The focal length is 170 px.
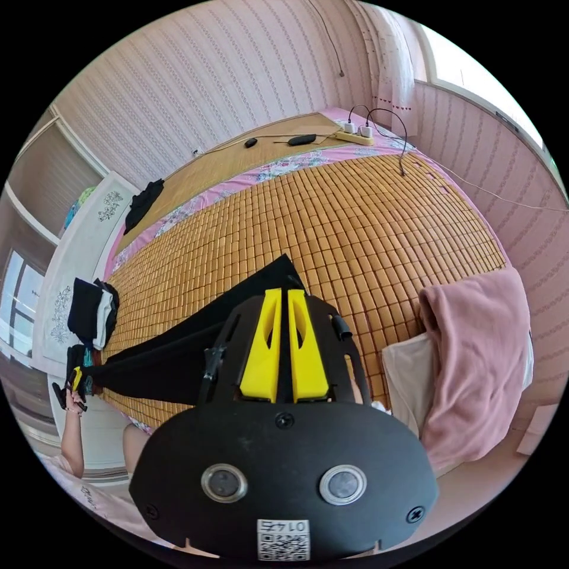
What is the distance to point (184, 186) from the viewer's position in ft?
2.896

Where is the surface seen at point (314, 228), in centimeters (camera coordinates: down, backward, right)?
(-16.0, -41.3, 7.5)

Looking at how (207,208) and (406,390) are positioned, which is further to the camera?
(207,208)

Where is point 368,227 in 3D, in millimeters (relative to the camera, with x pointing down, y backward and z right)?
(-156, -369, 207)

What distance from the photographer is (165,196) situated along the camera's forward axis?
95.9 centimetres

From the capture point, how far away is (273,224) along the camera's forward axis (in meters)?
0.465

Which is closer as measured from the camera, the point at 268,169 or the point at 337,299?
the point at 337,299

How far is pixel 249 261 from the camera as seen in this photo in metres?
0.437

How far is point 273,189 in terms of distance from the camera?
0.539m

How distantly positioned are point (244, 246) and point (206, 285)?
0.160 m

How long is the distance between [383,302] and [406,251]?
5.73 inches

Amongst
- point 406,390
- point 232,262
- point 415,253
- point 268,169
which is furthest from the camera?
point 268,169

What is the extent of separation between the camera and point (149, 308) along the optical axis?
1.679 feet

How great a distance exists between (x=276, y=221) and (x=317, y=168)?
1.004ft

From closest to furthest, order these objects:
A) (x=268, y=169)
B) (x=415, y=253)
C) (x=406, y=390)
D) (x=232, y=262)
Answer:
(x=406, y=390) < (x=415, y=253) < (x=232, y=262) < (x=268, y=169)

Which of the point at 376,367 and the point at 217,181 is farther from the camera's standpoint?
the point at 217,181

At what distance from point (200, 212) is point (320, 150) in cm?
61.3

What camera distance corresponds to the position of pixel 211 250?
503mm

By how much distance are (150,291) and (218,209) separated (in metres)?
0.433

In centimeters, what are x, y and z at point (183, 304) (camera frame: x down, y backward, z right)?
(4.7, -45.9, -31.8)

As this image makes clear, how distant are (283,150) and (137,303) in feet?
3.254

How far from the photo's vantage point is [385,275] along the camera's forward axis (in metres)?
0.315

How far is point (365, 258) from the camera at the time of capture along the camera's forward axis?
34.4cm
